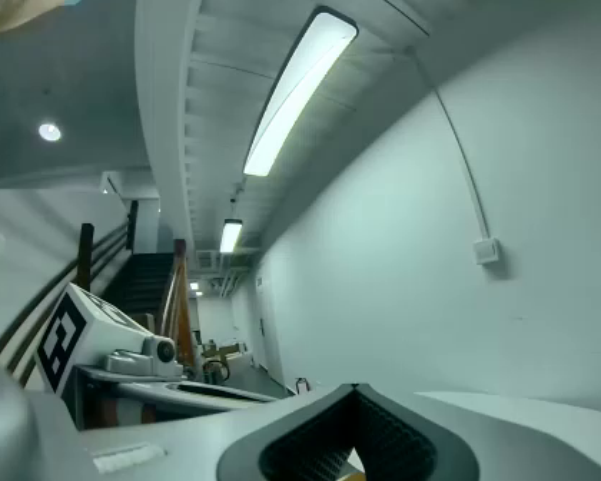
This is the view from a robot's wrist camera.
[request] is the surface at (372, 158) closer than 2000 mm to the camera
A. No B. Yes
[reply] B
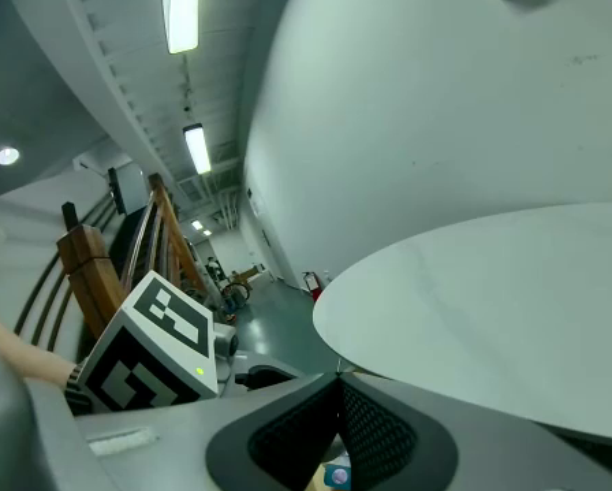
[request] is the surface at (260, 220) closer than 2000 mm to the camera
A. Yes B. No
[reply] B
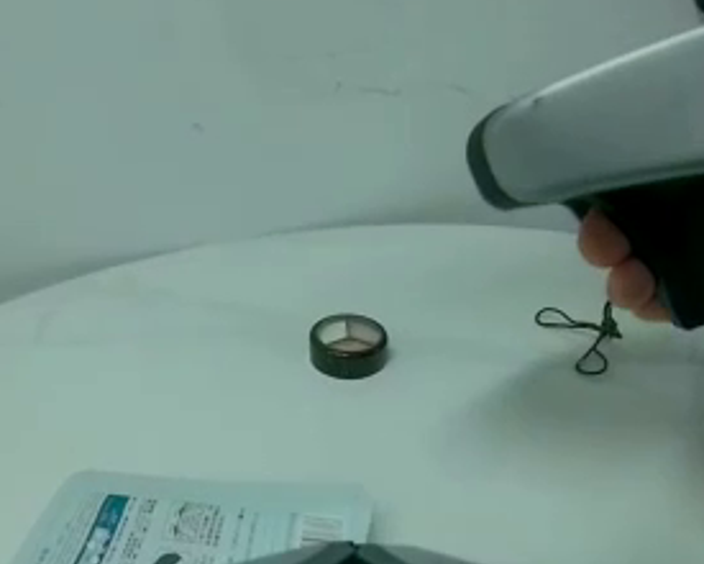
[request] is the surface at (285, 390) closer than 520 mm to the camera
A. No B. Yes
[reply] B
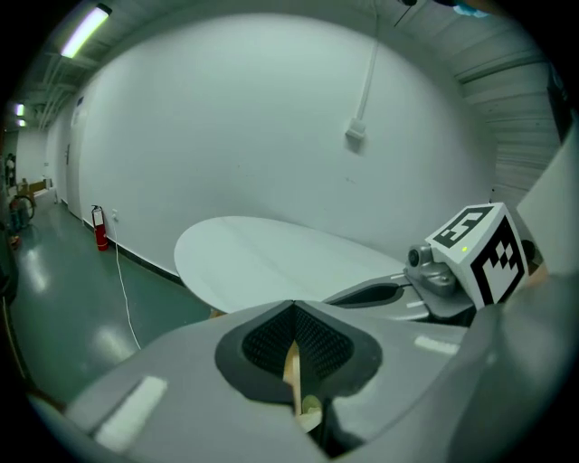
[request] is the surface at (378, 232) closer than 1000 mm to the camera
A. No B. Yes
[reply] B
